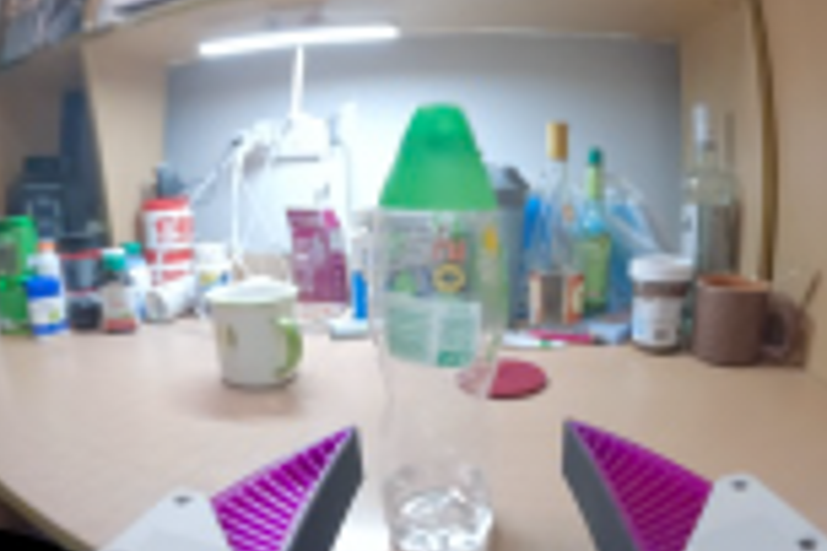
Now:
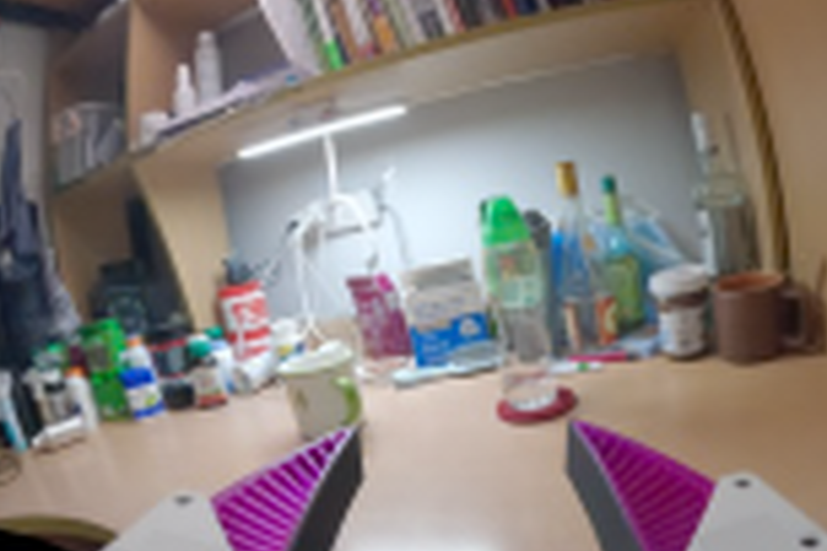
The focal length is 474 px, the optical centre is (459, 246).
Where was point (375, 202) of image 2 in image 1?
[329, 134]
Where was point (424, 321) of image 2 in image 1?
[370, 268]
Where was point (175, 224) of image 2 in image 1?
[112, 122]
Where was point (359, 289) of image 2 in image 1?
[300, 222]
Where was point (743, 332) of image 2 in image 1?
[725, 333]
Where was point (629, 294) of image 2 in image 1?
[597, 275]
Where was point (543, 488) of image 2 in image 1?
[528, 477]
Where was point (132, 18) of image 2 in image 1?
out of view
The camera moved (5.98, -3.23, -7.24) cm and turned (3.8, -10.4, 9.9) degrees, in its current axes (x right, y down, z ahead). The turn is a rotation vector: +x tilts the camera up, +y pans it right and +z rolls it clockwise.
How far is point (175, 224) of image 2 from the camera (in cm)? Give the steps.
In image 1: (112, 122)
Lens distortion: too large to triangulate
Depth by eye ≈ 81.0 cm
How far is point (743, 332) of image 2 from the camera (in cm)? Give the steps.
In image 1: (725, 333)
Lens distortion: too large to triangulate
Depth by eye ≈ 46.4 cm
